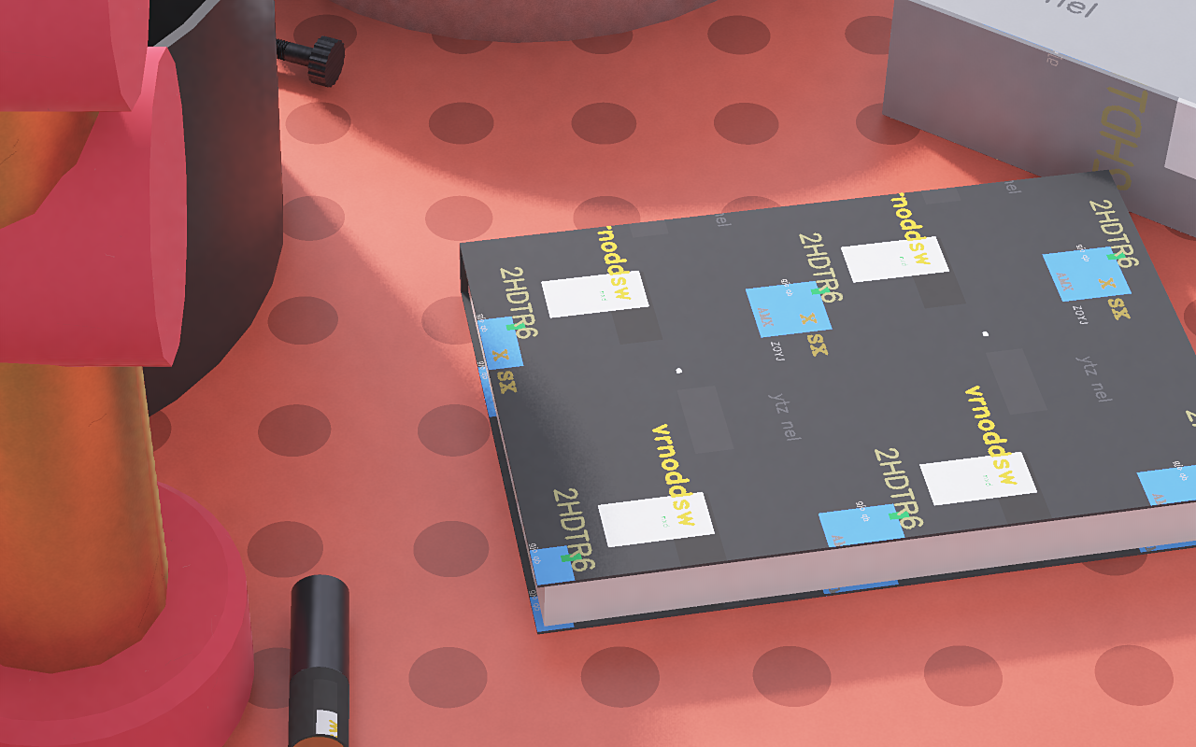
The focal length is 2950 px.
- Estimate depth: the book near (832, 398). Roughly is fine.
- Around 760 mm
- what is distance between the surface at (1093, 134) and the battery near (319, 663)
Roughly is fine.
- Around 279 mm
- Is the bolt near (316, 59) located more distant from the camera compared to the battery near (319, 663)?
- Yep
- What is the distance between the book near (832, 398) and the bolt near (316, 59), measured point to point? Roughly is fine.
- Around 203 mm
